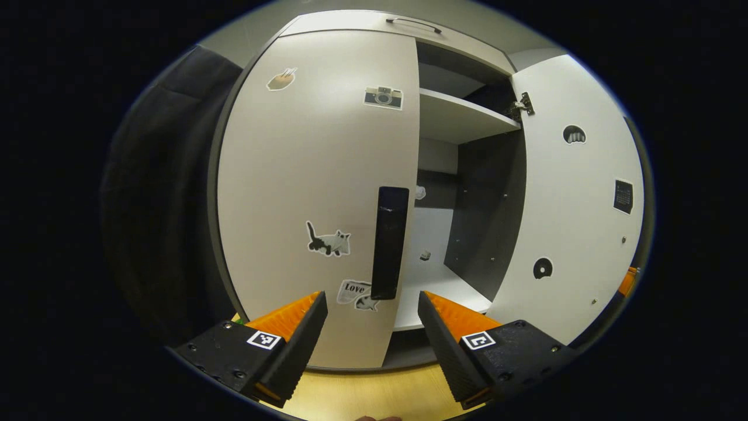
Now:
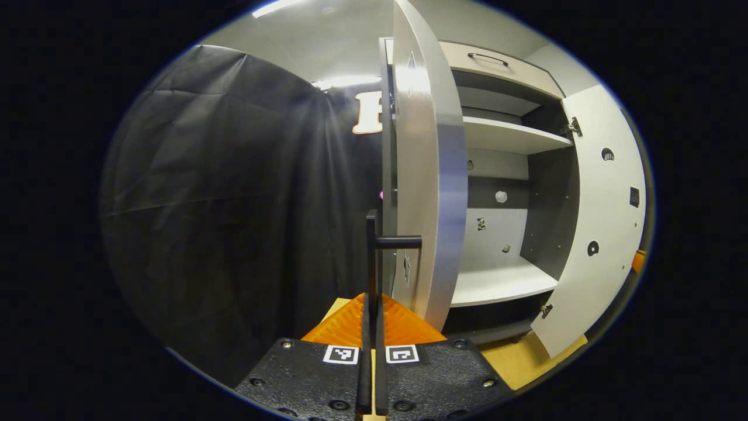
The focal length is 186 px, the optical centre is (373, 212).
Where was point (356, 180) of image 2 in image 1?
hidden
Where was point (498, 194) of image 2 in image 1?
[416, 189]
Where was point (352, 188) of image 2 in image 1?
hidden
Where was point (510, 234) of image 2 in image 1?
[430, 239]
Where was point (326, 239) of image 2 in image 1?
hidden
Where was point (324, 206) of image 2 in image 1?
hidden
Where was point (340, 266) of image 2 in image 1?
hidden
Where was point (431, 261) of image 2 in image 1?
moved
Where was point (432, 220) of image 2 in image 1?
moved
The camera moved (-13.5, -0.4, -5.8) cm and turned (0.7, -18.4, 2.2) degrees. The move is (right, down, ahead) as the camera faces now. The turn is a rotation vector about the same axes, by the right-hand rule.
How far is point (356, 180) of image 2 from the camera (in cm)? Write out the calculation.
Same point in image 1: hidden, so can't triangulate
Estimated depth: about 86.7 cm
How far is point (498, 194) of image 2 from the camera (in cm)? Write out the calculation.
Same point in image 1: (416, 189)
Lens distortion: too large to triangulate
Estimated depth: about 50.2 cm
